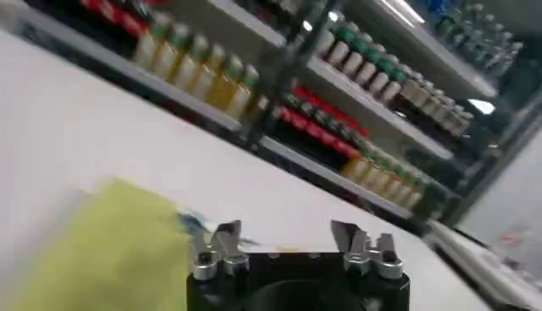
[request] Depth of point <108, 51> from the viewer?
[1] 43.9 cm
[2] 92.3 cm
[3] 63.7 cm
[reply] 2
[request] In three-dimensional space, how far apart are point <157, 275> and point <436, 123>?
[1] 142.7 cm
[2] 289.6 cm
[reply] 1
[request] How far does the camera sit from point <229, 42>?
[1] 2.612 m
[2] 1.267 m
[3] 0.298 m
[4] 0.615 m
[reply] 2
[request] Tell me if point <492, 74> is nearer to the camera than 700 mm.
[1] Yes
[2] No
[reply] 2
